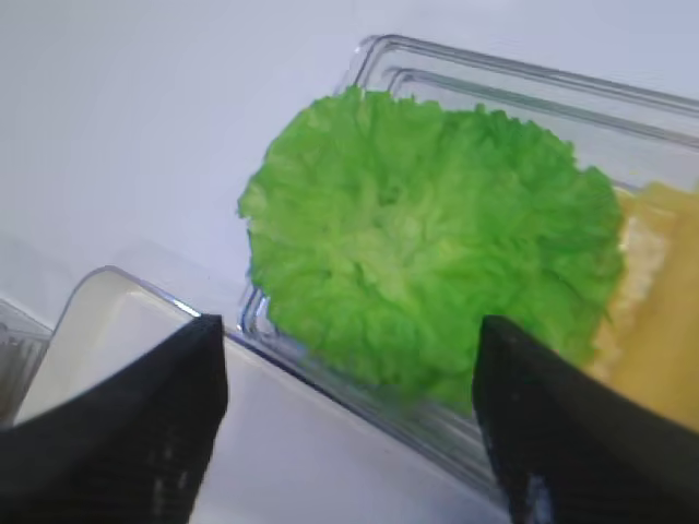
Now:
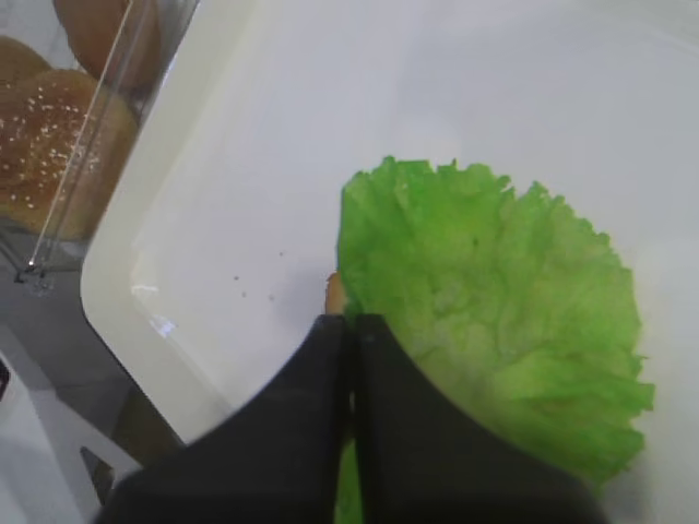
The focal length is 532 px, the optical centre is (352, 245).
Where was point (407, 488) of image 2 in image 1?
on the gripper
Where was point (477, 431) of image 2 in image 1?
on the gripper
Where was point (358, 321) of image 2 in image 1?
on the gripper
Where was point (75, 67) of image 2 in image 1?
out of view
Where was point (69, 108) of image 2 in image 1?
out of view
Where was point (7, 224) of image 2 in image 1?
out of view
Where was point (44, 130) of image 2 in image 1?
out of view
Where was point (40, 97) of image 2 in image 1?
out of view
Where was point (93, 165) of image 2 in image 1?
out of view
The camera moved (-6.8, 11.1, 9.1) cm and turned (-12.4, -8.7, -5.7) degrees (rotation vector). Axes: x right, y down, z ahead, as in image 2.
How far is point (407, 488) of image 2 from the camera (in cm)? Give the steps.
In image 1: it moves with the camera, so can't triangulate
Depth by eye ≈ 5.3 cm
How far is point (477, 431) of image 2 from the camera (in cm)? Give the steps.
In image 1: it moves with the camera, so can't triangulate
Depth by eye ≈ 7.1 cm
